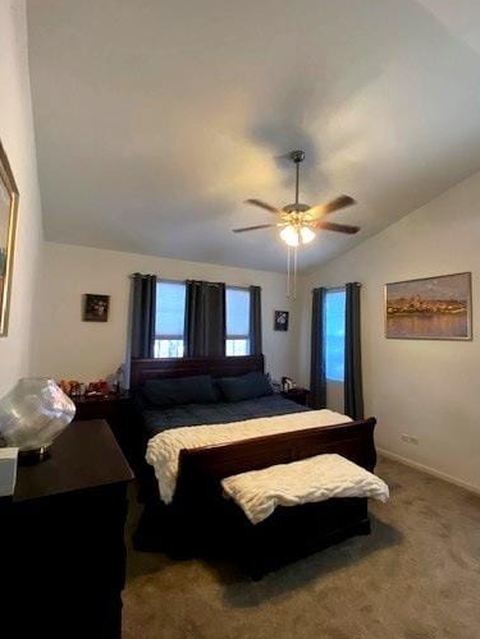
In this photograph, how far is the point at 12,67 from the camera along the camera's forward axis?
1501 mm

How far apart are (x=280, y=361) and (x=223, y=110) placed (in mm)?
3731

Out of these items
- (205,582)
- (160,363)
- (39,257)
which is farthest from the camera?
(160,363)

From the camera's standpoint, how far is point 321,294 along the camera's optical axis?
492 centimetres

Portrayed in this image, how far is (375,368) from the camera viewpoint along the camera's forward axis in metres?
4.12

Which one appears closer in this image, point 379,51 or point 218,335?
point 379,51

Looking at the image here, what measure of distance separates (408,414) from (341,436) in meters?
1.53

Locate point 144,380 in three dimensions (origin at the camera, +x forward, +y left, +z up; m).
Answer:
(4.08, 1.09, -0.70)

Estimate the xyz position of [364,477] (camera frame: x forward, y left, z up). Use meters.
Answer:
(2.22, -0.82, -1.03)

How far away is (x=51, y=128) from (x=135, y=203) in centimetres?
100

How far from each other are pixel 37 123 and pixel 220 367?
310 cm

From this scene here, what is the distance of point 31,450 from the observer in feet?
4.12

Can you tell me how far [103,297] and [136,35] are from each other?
9.38ft

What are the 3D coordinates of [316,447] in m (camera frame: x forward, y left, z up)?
(2.56, -0.59, -0.96)

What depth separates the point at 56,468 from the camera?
3.88 ft

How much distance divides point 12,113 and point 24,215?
0.79 m

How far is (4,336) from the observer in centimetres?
179

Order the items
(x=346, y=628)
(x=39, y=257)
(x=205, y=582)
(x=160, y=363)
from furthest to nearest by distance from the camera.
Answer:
(x=160, y=363) → (x=39, y=257) → (x=205, y=582) → (x=346, y=628)

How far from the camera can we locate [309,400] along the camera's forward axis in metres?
4.91

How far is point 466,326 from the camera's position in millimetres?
3140

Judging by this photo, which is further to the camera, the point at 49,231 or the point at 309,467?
the point at 49,231

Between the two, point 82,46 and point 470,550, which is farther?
point 470,550

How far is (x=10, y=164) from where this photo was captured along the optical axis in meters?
1.63
